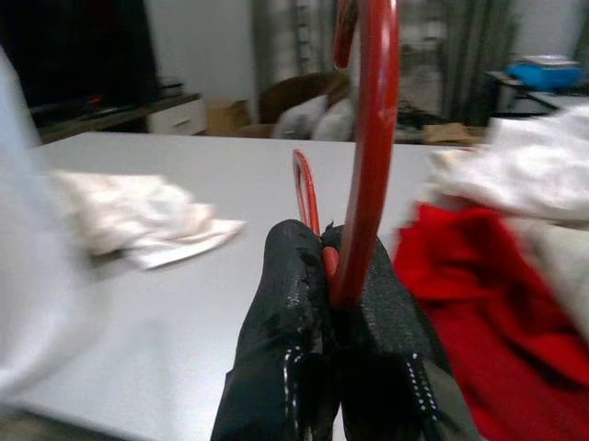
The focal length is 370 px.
the point at (x=390, y=279) z-depth - 67 mm
point-to-point distance the point at (x=390, y=279)–the point at (x=86, y=340) - 298 mm
the point at (x=86, y=340) z distance from camera - 290 mm
